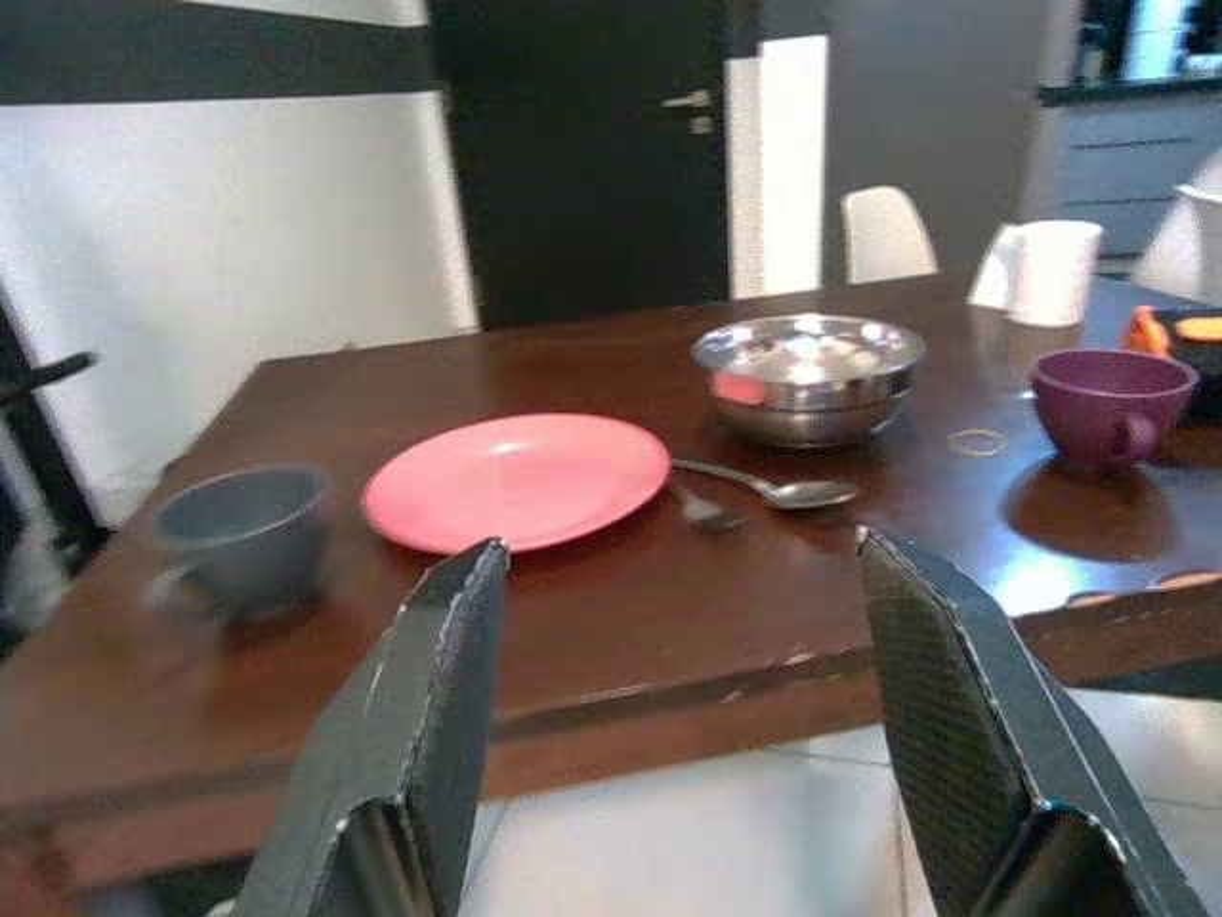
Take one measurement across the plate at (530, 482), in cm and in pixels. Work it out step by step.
Real size ≈ 21.2 cm
Endpoints: (364, 510), (671, 459)
Size in the image = √((671 − 364)² + (510 − 459)²) = 311 px
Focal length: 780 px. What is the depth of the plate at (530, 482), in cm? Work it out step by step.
Distance = focal length × real size / size in the image = 780 × 21.2 / 311 = 53.2 cm
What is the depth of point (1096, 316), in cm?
82.1
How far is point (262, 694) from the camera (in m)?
0.390
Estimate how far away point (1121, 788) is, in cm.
6.7
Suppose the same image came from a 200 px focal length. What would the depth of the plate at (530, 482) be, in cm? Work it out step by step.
Distance = focal length × real size / size in the image = 200 × 21.2 / 311 = 13.6 cm
